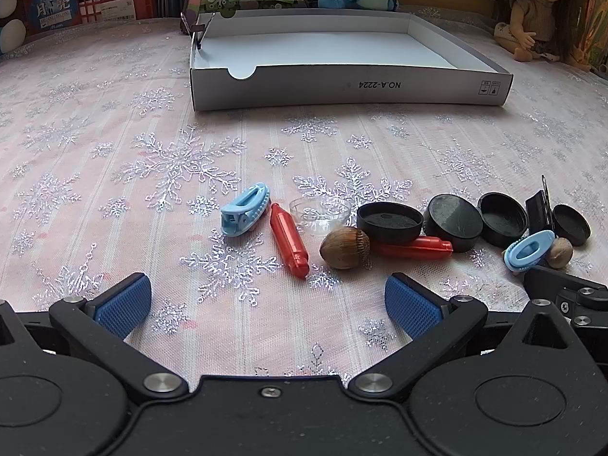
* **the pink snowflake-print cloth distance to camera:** 218 mm
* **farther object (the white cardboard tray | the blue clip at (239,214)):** The white cardboard tray
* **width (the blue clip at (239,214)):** 16 mm
